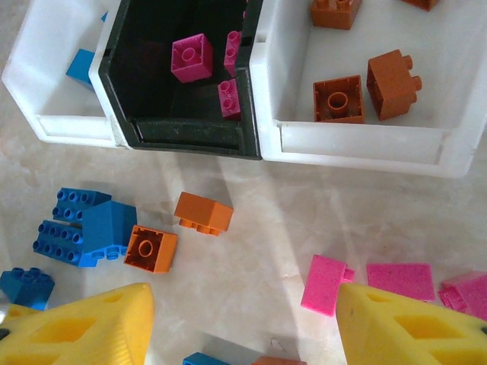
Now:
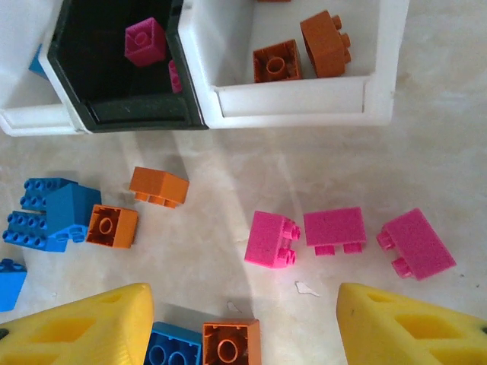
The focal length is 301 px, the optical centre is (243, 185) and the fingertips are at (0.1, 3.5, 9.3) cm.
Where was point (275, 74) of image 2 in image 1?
[337, 109]
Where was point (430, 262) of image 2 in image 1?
out of view
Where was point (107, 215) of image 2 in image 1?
[148, 237]
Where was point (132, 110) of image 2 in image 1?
[180, 132]
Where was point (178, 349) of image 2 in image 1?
out of view
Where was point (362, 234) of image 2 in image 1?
[431, 293]
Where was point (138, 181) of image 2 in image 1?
[184, 207]
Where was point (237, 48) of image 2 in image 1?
[294, 76]
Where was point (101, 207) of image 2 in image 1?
[141, 228]
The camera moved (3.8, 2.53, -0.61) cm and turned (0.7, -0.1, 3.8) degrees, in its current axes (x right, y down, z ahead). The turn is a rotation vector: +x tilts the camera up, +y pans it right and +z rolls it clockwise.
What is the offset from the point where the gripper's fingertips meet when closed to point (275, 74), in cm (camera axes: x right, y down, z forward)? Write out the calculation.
Match in image 1: (337, 109)
Lens distortion: small
Without the rotation = (337, 109) rotated by (-0.7, 0.1, -3.8) degrees = (332, 107)
Parallax in x = 332 - 275 = 57 px
Pixels from centre = 332 - 243 = 89 px
Depth = (focal length · move right - pixels from centre · move ahead) / parallax = (301 · 3.8 - 89 · (-0.61)) / 57 = (1143.8 - (-54.29)) / 57 = 1198.09 / 57 = 21.0 cm
Right of the camera = (x - centre x) · depth / focal length = (275 - 243) · 21.0 / 301 = 2.2 cm
Down from the camera = (y - centre y) · depth / focal length = (74 - 185) · 21.0 / 301 = -7.7 cm
Offset = (right, down, depth) - fingertips = (2.2, -7.7, 21.0) - (0.1, 3.5, 9.3) = (2.1, -11.2, 11.7) cm
Is that point where the fingertips would close? no
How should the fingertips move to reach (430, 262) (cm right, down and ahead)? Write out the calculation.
Match in image 1: out of view, so can't triangulate
Depth ≈ 14.4 cm
Right of the camera ≈ 9.1 cm
Down from the camera ≈ 3.7 cm
Offset = (right, down, depth) - fingertips = (9.1, 3.7, 14.4) - (0.1, 3.5, 9.3) = (9.0, 0.2, 5.1) cm
Is that point where the fingertips would close? no
